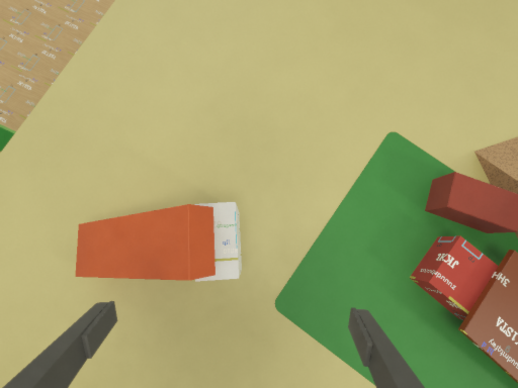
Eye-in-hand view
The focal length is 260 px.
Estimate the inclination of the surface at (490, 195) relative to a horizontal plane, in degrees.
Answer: 0
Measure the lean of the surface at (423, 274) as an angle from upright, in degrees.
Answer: 0
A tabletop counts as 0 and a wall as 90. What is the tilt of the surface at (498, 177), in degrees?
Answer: 90
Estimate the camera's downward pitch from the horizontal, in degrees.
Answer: 79
